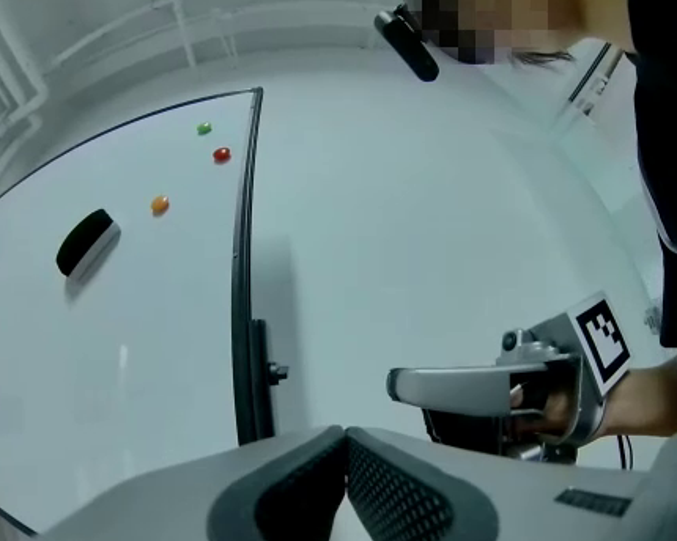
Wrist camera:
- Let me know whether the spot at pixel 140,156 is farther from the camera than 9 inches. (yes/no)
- yes
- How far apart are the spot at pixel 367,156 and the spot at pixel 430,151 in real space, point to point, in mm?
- Best guess: 289 millimetres.
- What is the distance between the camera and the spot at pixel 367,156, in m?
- Around 0.888 metres.
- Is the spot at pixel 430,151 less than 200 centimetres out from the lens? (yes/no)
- yes
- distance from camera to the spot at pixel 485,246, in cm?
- 73.6 centimetres, roughly.
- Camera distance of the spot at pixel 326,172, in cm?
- I'd estimate 82.8 centimetres.
